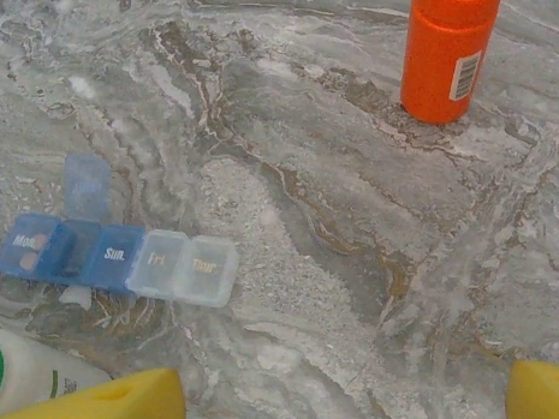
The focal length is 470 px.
up/down move to align with the orange bottle seen at <450, 33> (tool frame) (m; use signs: + is down) ... -0.049
forward reach from the gripper tips to the white bottle seen at <25, 372> (m) ... 0.073
fingertips to the pill box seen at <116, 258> (m) ... 0.228
hand lateral shift for the white bottle seen at <25, 372> (m; count right as positive) ... -0.127
the orange bottle seen at <450, 33> depth along approach from the fingertips (m) ... 0.221
